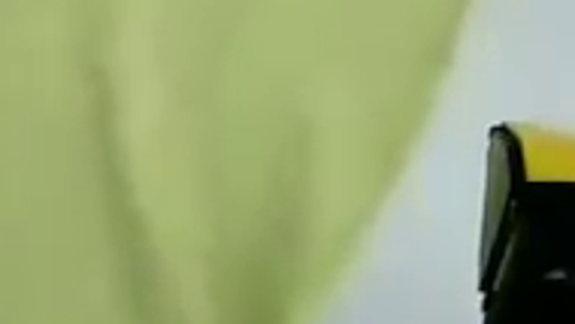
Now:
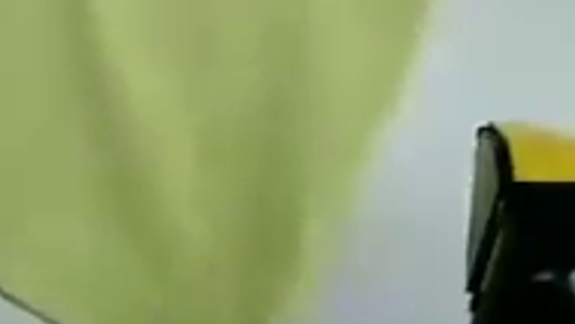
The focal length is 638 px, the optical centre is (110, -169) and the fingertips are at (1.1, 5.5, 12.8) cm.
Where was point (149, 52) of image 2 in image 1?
[161, 147]
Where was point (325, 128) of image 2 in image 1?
[322, 229]
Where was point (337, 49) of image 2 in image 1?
[339, 160]
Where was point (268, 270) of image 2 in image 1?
out of view
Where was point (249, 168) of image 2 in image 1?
[247, 255]
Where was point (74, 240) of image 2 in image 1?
[73, 302]
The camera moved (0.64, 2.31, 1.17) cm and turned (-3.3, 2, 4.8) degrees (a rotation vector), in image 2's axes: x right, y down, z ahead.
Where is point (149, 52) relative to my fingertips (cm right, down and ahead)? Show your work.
In image 1: (161, 147)
Lens distortion: too large to triangulate
Estimated depth ~ 16.7 cm
Right of the camera ~ 1.1 cm
Down from the camera ~ 6.0 cm
Offset = (right, down, depth) - fingertips = (1.1, 6.0, 16.7) - (1.1, 5.5, 12.8) = (0.0, 0.5, 3.9) cm
Is that point where the fingertips would close? no
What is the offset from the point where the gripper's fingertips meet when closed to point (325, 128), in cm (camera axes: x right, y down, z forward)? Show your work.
In image 1: (322, 229)
Lens distortion: too large to triangulate
Estimated depth ~ 14.1 cm
Right of the camera ~ 5.4 cm
Down from the camera ~ 7.4 cm
Offset = (right, down, depth) - fingertips = (5.4, 7.4, 14.1) - (1.1, 5.5, 12.8) = (4.3, 1.9, 1.3) cm
Is that point where the fingertips would close? no
